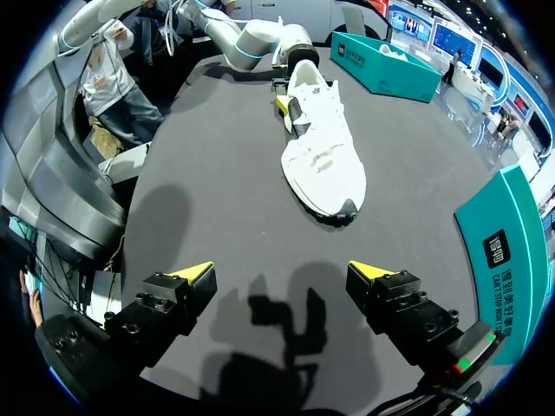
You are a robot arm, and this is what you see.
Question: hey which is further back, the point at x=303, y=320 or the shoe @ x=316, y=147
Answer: the shoe @ x=316, y=147

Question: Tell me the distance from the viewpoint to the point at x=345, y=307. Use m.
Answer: roughly 0.187 m

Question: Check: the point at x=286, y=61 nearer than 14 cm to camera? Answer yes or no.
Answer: no

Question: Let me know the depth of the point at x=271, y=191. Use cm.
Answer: roughly 27.3 cm

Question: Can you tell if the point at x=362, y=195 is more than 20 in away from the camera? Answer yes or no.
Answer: no

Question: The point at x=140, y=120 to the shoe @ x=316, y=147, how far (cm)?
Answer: roughly 153.1 cm

